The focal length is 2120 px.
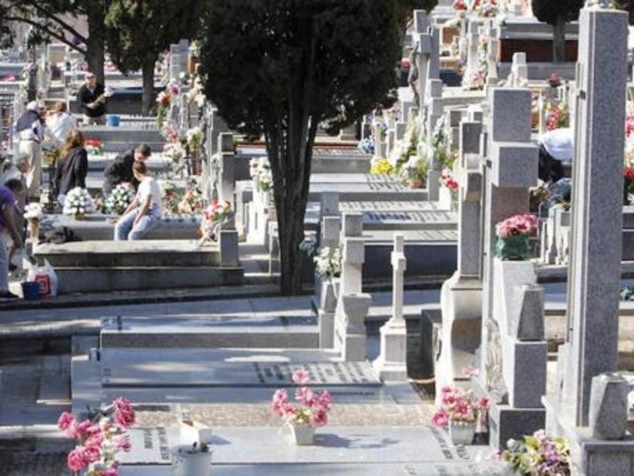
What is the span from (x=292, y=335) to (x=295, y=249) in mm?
2718

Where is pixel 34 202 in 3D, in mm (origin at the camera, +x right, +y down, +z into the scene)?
(-3477, -440, 26040)

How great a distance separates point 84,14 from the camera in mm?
44800

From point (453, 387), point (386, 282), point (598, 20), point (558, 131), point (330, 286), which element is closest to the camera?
point (598, 20)

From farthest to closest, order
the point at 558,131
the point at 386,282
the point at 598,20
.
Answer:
the point at 558,131 > the point at 386,282 > the point at 598,20

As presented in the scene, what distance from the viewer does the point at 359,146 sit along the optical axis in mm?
32515

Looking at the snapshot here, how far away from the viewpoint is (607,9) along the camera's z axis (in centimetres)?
1193

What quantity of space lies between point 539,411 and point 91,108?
23.3 meters

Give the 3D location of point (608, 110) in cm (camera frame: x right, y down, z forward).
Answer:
(163, -71, 1188)

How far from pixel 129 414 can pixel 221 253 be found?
837 cm

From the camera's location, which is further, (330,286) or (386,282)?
(386,282)

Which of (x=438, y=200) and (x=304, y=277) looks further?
(x=438, y=200)

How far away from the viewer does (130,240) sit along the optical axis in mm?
21815

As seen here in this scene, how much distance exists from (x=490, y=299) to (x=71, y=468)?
3856 millimetres

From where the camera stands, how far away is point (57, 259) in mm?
20758

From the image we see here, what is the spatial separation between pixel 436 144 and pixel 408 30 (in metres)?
31.0

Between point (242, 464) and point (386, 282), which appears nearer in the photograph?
point (242, 464)

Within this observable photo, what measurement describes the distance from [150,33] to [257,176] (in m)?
17.9

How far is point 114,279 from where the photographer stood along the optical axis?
20.6 meters

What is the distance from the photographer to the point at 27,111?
2750cm

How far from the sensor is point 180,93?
102ft

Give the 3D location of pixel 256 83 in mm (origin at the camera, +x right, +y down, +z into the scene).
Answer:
(-568, -1446, 19868)

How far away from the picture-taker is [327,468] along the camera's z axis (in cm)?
1278
